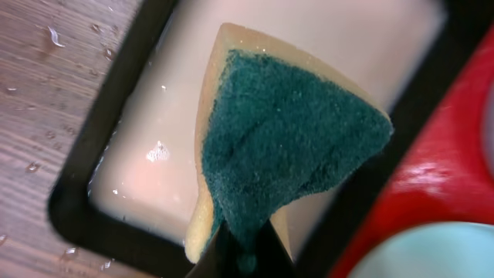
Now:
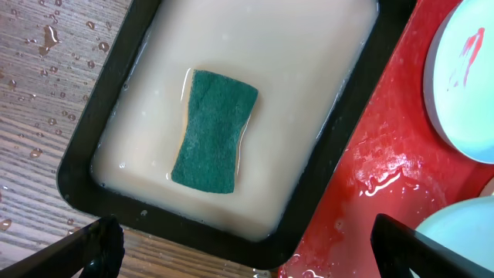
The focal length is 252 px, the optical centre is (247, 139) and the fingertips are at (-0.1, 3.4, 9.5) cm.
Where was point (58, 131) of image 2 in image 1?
[56, 146]
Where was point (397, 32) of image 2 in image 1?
[464, 55]
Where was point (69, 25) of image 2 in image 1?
[71, 28]
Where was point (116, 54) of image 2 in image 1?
[123, 60]
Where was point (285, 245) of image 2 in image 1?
out of view
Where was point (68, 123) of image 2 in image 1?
[67, 138]
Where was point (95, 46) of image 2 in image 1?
[99, 53]
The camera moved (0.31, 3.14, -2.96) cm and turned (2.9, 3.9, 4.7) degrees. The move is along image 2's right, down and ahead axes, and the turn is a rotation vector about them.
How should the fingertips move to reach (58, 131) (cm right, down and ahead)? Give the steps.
Match in image 1: (56, 146)
Lens distortion: small
Corrected for the turn = (56, 146) rotated by (-2.9, -3.9, -4.7) degrees = (28, 177)
Shift in y = 177 - 131 = 46 px
Pixels from centre = 177 - 139 = 38 px
Depth = (focal length * move down - pixels from centre * move ahead) / shift = (252 * 3.14 - 38 * (-2.96)) / 46 = (791.28 - (-112.48)) / 46 = 903.76 / 46 = 19.6 cm
Right of the camera: about -14.9 cm
Down from the camera: about -0.6 cm
Offset = (right, down, depth) - fingertips = (-14.9, -0.6, 19.6) - (-0.1, 3.4, 9.5) = (-14.8, -4.0, 10.1) cm
Would closing now pinch that exact spot? no
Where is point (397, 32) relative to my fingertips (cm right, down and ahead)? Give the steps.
Match in image 1: (464, 55)
Lens distortion: small
Corrected for the turn = (464, 55) rotated by (-2.9, -3.9, -4.7) degrees = (426, 57)
Shift in x = 426 - 397 = 29 px
Pixels from centre = 426 - 247 = 179 px
Depth = (focal length * move right - pixels from centre * move ahead) / shift = (252 * 0.31 - 179 * (-2.96)) / 29 = (78.12 - (-529.84)) / 29 = 607.96 / 29 = 21.0 cm
Right of the camera: about 12.7 cm
Down from the camera: about -9.1 cm
Offset = (right, down, depth) - fingertips = (12.7, -9.1, 21.0) - (-0.1, 3.4, 9.5) = (12.8, -12.5, 11.5) cm
Would closing now pinch that exact spot? no
